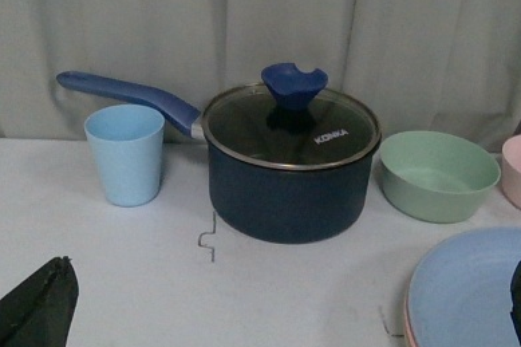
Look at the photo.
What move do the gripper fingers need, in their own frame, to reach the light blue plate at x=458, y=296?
0.172 m right, 0.246 m down and 0.233 m forward to reach the light blue plate.
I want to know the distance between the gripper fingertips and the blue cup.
Estimated at 0.418 m.
